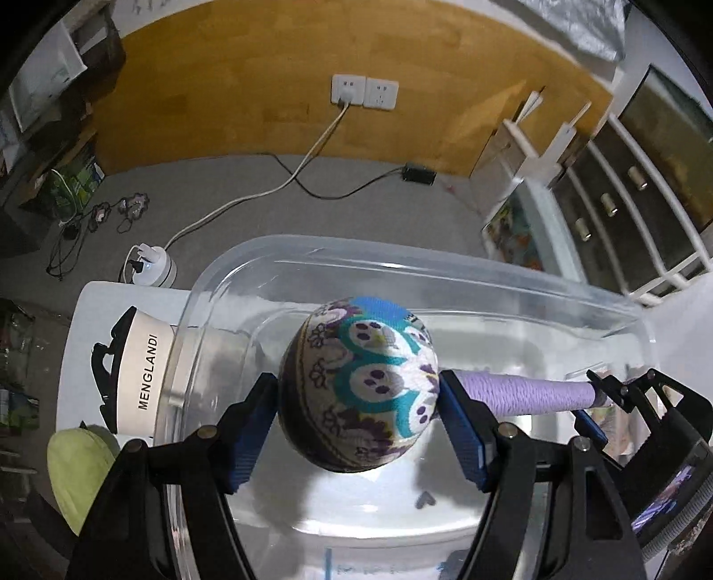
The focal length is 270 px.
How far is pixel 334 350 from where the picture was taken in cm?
10.0

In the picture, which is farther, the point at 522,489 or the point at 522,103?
the point at 522,103

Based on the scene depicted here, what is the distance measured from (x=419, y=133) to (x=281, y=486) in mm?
843

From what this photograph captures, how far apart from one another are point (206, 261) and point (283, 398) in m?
0.593

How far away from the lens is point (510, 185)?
1.809 feet

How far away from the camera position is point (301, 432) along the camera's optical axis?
0.314 feet

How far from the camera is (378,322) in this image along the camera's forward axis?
0.108 metres

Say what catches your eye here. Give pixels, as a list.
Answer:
- clear tub (446, 277)

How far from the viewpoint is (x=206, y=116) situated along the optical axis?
0.580 meters

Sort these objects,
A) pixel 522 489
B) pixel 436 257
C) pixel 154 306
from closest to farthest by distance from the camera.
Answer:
1. pixel 522 489
2. pixel 436 257
3. pixel 154 306

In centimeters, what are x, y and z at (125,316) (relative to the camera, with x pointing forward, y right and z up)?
(21.0, -23.7, -1.2)

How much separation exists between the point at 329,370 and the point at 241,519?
11.54 inches

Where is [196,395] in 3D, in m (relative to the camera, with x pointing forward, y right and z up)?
(0.109, -0.075, -0.042)

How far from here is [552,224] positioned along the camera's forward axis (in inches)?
17.96

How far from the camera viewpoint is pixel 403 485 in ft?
0.874

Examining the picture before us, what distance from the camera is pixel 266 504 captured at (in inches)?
9.50

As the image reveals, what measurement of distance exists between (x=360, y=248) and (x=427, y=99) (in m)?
0.682

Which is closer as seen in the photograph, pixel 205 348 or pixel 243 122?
pixel 205 348
